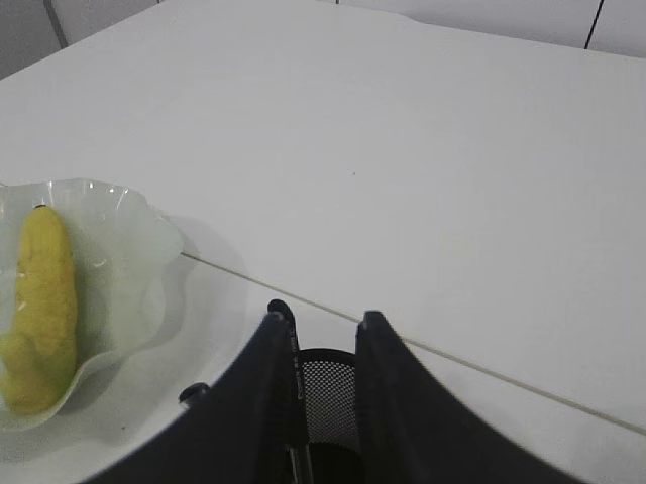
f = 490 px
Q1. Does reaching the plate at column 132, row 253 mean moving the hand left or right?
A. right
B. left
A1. B. left

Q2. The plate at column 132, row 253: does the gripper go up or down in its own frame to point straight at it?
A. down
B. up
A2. A. down

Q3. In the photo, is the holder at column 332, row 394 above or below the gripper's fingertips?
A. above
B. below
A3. B. below

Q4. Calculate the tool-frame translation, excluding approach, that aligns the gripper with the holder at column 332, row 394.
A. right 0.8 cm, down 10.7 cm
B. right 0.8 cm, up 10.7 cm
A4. A. right 0.8 cm, down 10.7 cm

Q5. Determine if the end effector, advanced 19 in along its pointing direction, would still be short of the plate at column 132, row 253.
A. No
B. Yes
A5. A. No

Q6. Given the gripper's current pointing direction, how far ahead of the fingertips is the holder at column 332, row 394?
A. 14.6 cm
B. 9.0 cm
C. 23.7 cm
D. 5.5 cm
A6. B. 9.0 cm

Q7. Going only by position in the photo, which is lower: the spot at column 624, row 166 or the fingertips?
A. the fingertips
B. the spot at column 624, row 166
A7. A. the fingertips

